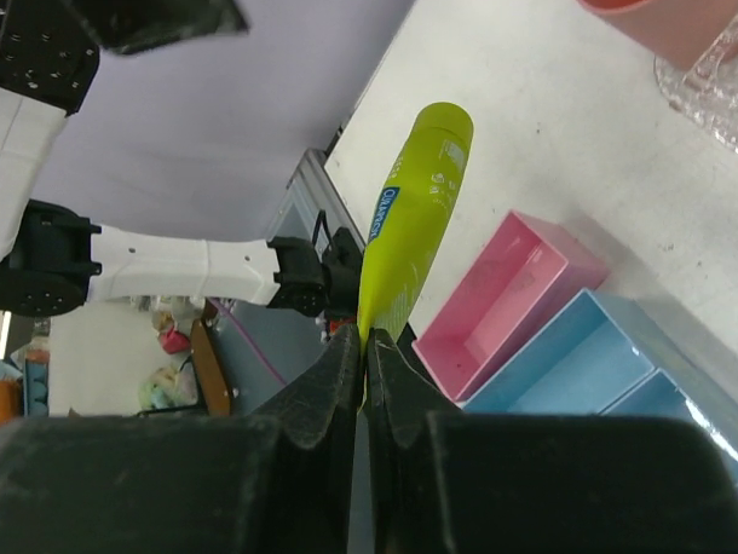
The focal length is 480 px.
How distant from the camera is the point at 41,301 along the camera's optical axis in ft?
1.423

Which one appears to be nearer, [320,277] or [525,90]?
[525,90]

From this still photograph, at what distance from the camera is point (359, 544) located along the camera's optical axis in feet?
2.050

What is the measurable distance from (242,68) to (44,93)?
1.457 feet

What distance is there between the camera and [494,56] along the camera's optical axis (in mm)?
529

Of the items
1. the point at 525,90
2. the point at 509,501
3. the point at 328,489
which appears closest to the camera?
the point at 509,501

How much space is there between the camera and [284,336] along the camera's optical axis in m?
0.831

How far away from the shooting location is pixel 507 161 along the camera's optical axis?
1.641 ft

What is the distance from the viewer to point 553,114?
0.462 m

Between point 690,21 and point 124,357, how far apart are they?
2.855 m

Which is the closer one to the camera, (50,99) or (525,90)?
(50,99)

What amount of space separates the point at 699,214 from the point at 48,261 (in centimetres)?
54.2

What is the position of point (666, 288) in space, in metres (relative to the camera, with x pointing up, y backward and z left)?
(-0.009, -0.370, -0.233)

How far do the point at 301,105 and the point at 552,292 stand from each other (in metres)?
0.547

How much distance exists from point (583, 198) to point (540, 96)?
0.123 meters

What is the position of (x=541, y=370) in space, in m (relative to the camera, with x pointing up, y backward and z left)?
(-0.085, -0.430, -0.157)

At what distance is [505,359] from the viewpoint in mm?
417

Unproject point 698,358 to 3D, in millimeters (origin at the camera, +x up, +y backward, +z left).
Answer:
(-60, -348, -244)

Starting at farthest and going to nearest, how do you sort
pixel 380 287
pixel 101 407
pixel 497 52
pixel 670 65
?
pixel 101 407 → pixel 497 52 → pixel 670 65 → pixel 380 287

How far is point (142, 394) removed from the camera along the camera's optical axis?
240.3 centimetres

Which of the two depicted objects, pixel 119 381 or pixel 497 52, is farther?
pixel 119 381

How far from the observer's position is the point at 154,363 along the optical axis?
2.669 m

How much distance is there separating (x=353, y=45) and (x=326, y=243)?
307mm
